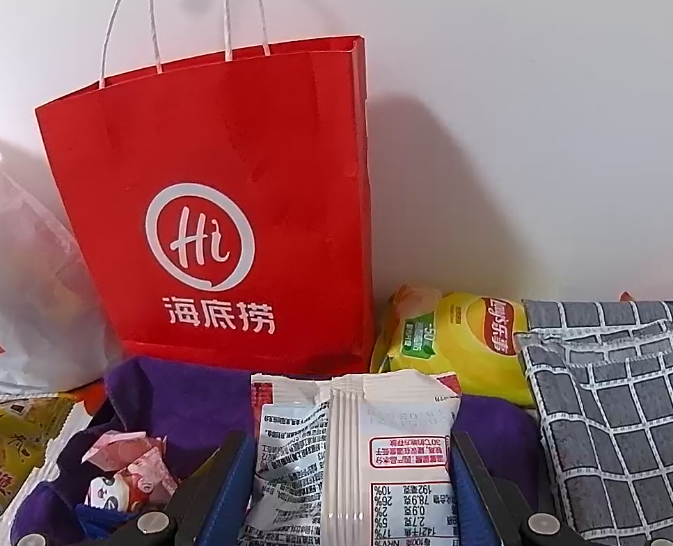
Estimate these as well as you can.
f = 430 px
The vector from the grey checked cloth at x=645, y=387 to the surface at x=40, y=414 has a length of 412 mm.
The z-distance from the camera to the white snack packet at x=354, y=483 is 95 mm.
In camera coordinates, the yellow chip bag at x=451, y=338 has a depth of 342 mm.
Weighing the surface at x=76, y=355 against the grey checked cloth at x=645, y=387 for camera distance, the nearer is the grey checked cloth at x=645, y=387.
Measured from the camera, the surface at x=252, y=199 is 258 mm away.
